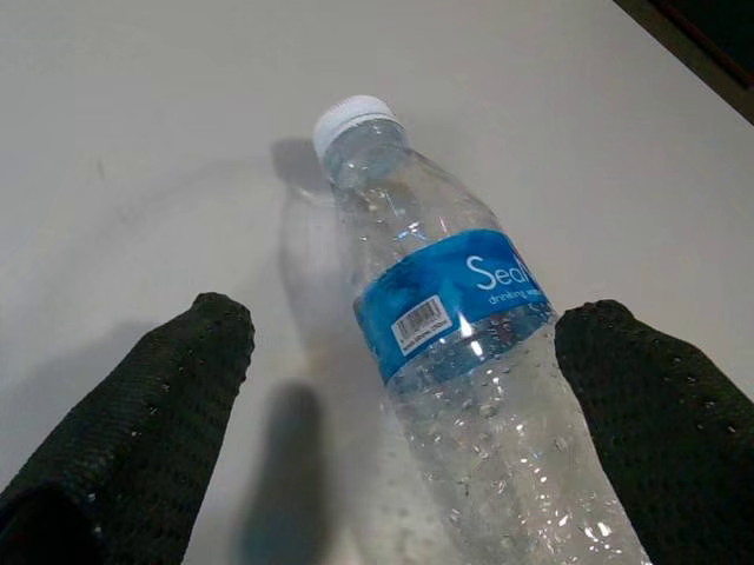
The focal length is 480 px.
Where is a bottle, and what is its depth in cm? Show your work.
Position in the image: (456, 317)
Endpoints: (382, 376), (552, 309)
Apparent size = sqrt((552 - 382)^2 + (376 - 309)^2) = 183 px
Actual size: about 4.7 cm
Depth = focal length * actual size / apparent size = 480 * 4.7 / 183 = 12.3 cm
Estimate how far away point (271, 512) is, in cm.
12.8
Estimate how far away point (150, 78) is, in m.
0.184
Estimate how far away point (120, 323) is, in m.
0.138
